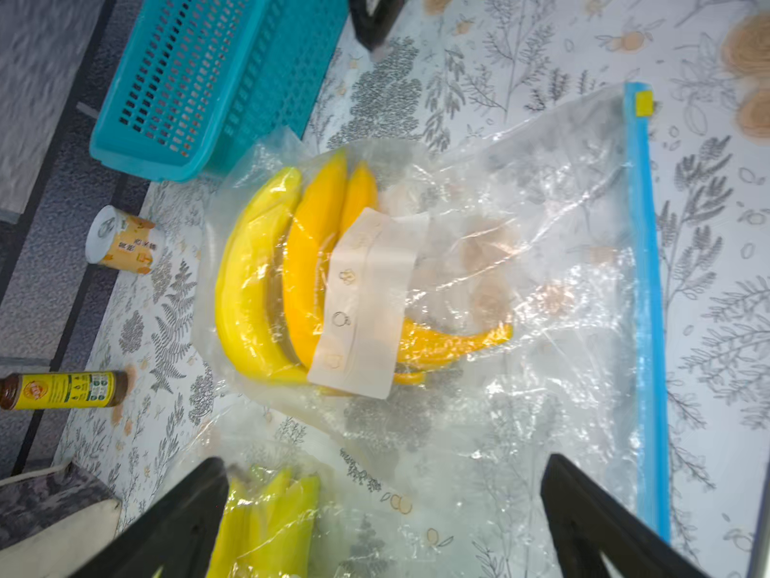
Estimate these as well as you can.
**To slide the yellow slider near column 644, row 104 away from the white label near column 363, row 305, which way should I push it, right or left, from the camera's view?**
right

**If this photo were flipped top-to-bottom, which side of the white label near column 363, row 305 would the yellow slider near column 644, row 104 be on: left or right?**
right

